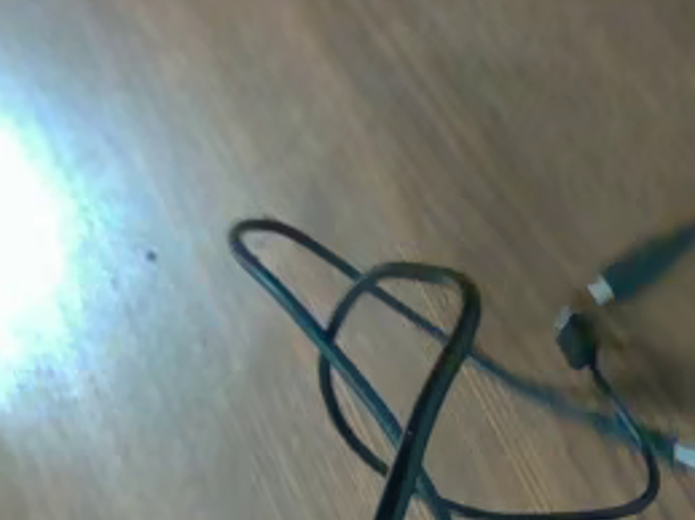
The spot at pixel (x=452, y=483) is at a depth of 320 millimeters.
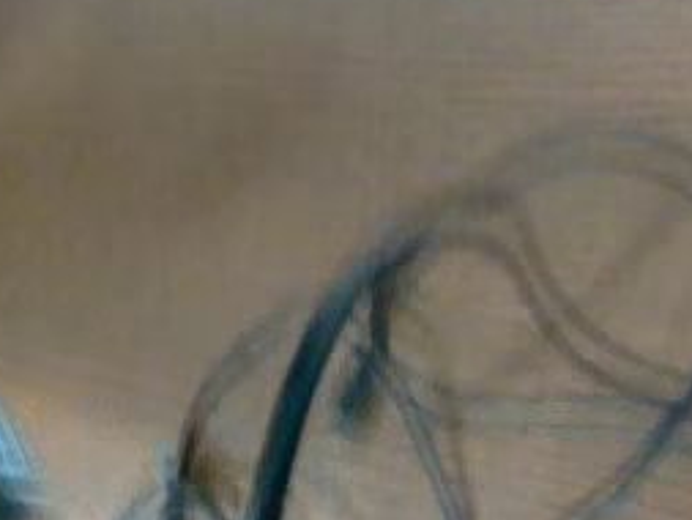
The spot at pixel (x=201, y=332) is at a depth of 421 millimeters.
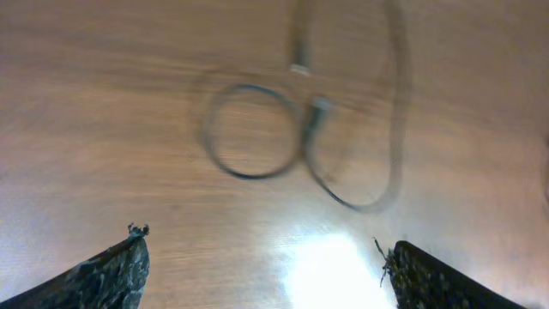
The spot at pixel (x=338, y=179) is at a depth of 334 millimeters.
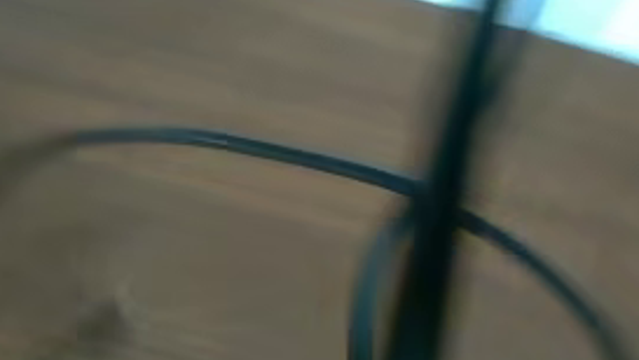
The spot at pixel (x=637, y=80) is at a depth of 424 millimeters.
